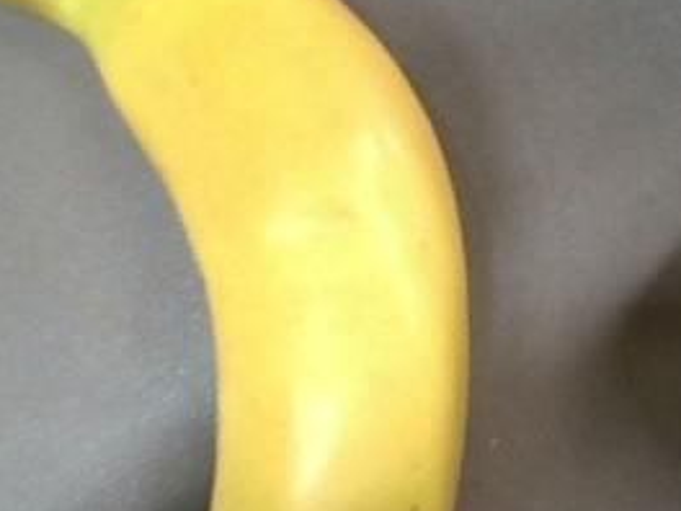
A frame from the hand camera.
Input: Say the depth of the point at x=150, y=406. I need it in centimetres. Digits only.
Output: 17.8
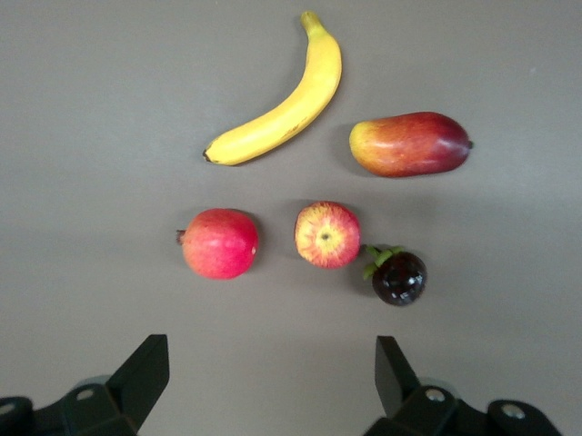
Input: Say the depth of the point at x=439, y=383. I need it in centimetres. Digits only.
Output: 43.5
